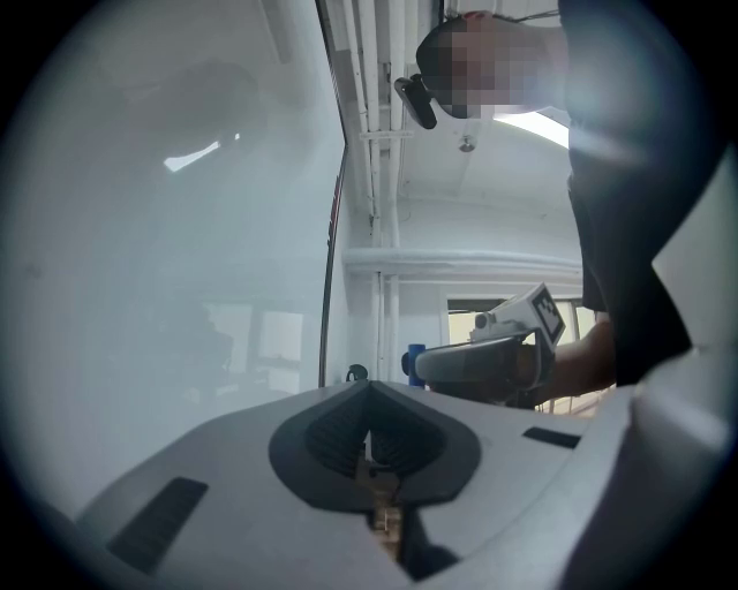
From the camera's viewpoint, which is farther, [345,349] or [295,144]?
[345,349]

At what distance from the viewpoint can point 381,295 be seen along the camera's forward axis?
6.294ft

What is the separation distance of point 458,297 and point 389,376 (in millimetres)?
1305

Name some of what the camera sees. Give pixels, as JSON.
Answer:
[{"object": "blue cap", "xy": [412, 364]}]

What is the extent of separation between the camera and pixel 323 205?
0.818ft

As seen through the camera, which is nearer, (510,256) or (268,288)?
(268,288)

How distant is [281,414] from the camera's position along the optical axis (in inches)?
2.49

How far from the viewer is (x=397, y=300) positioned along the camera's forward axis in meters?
1.917

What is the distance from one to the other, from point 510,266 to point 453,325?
99.8 centimetres

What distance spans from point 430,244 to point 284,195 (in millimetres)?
2121

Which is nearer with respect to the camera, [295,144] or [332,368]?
[295,144]

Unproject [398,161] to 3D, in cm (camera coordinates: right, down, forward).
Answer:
(26.6, -124.0, 136.6)

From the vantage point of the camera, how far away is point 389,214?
185.7 centimetres

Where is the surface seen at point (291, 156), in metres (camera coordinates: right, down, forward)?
(-0.082, -0.147, 0.145)

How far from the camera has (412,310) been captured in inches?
79.88

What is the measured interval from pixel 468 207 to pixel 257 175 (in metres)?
2.843

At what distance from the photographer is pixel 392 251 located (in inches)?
64.21

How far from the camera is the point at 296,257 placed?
0.179m
